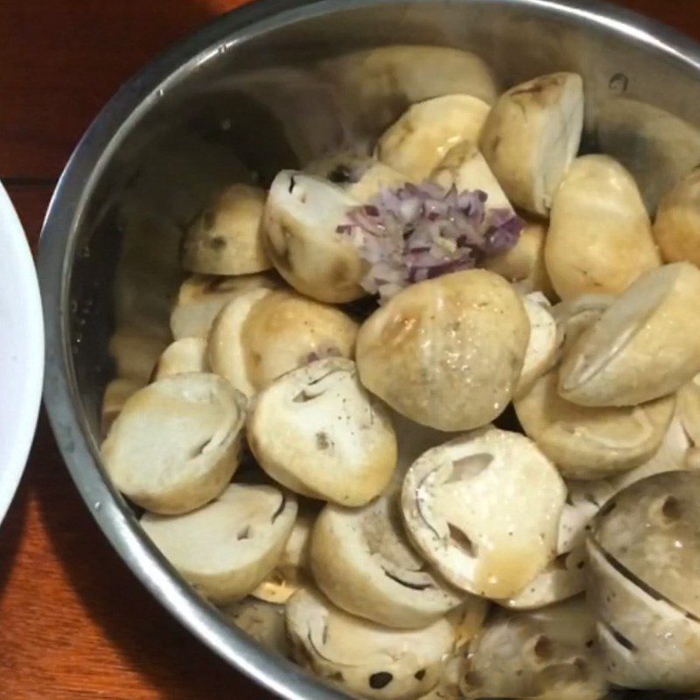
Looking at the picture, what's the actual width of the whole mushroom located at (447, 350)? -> ~3.9 cm
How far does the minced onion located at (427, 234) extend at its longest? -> ~4.0 cm
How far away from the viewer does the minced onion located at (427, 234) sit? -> ~41.6 cm
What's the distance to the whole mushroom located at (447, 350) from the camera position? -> ~38.0 cm
